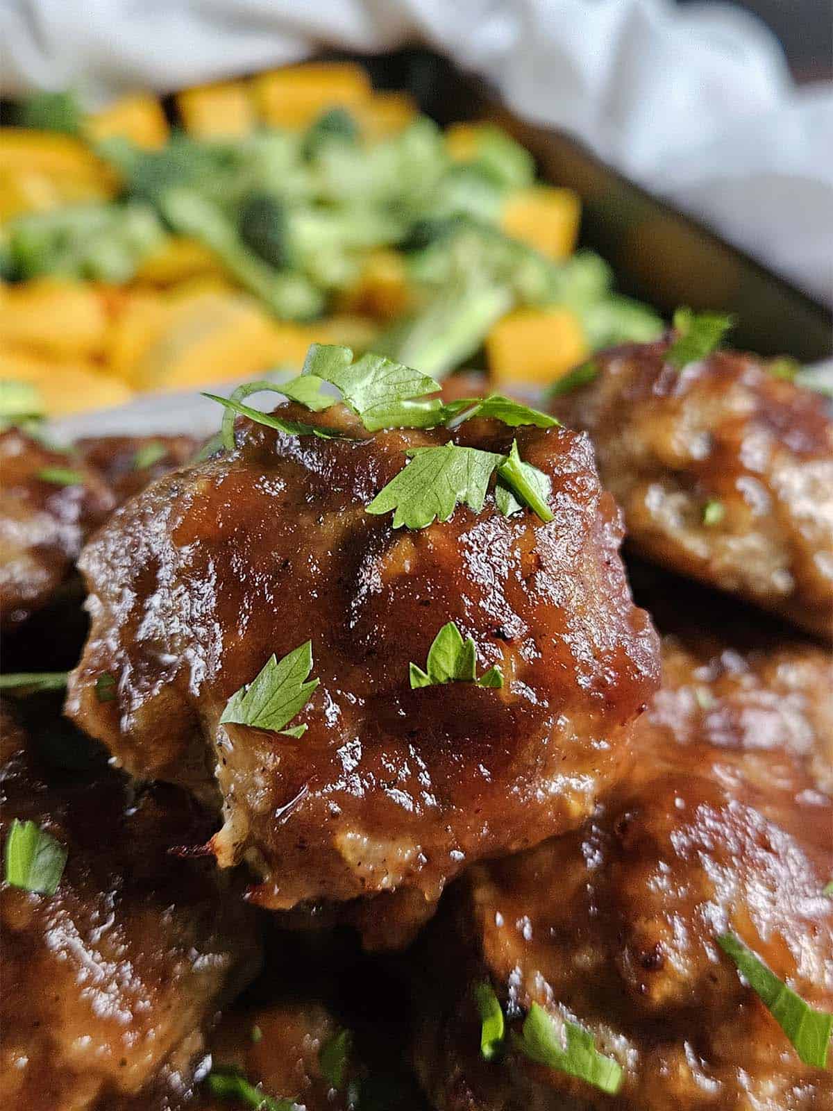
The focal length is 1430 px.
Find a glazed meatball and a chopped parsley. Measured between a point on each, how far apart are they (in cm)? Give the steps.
Glazed meatball: pixel (366, 636), depth ≈ 12.6 cm
Chopped parsley: pixel (566, 1050), depth ≈ 12.7 cm
Offset across the image ≈ 4.1 cm
Depth offset = 12.7 − 12.6 = 0.1 cm
Total distance = √(offset across the image² + depth offset²) = √(4.1² + 0.1²) = 4.1 cm
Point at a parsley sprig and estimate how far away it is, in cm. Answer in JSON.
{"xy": [452, 662], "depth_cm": 12.4}
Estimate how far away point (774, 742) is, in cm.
15.5
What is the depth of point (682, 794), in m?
0.14
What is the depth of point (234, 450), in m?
0.14
